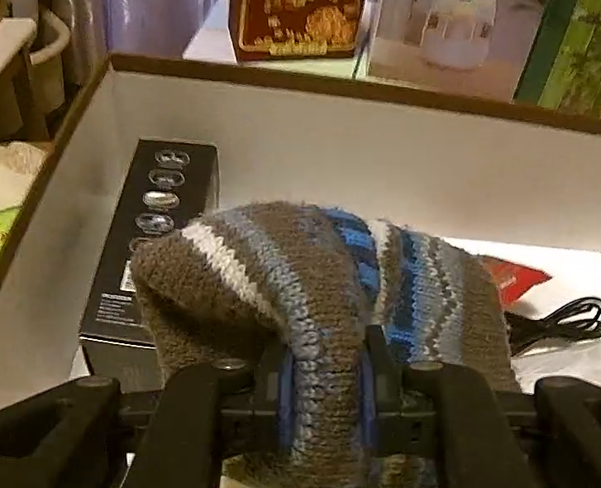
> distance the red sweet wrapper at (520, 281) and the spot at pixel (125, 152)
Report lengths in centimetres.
24.1 centimetres
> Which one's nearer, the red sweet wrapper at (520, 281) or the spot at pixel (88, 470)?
the spot at pixel (88, 470)
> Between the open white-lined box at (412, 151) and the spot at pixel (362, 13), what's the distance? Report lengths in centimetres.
24.8 centimetres
